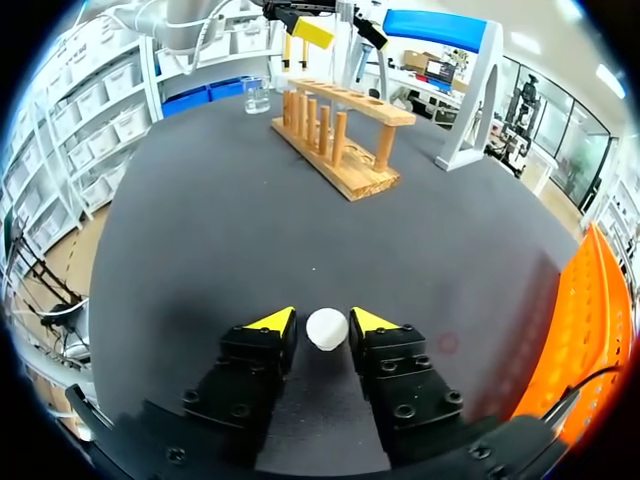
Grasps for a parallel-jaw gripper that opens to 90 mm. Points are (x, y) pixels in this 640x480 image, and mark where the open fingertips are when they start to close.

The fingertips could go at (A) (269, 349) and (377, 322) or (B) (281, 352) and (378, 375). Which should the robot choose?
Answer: A

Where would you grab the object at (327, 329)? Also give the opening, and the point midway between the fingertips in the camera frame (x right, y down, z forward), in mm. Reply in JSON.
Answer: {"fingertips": [[290, 329], [361, 340]], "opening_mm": 44, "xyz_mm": [1, 61, 115]}

